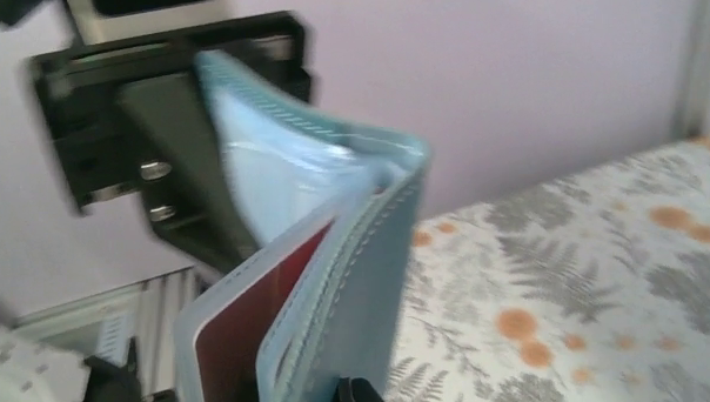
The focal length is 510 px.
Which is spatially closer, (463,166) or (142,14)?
(142,14)

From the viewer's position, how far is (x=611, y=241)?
609mm

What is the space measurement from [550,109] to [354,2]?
30.6 cm

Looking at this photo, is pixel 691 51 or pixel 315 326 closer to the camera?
pixel 315 326

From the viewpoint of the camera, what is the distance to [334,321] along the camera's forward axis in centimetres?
8.4

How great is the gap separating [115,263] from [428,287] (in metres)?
0.432

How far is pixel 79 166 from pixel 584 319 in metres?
0.509

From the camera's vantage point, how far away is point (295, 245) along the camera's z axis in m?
0.095

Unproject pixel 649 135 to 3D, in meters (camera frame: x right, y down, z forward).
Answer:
(0.414, -0.091, 0.760)

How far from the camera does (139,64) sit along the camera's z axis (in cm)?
15.2

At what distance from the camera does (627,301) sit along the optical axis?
53.8 cm

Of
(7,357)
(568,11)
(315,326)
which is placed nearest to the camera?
(315,326)

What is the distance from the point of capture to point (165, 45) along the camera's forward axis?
16.2 cm

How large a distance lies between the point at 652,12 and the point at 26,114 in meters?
0.754

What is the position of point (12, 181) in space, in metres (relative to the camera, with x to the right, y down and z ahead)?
(-0.423, -0.025, 0.582)

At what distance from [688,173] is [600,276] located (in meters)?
0.219

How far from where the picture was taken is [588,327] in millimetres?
522

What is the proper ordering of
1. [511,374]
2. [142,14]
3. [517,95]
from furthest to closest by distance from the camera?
[517,95] > [511,374] > [142,14]

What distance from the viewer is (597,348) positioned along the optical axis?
0.500m

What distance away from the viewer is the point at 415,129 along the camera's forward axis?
66.6cm

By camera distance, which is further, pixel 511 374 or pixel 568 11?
pixel 568 11

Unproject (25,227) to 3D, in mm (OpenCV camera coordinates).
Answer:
(-434, 34, 620)

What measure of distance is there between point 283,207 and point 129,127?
0.064 meters
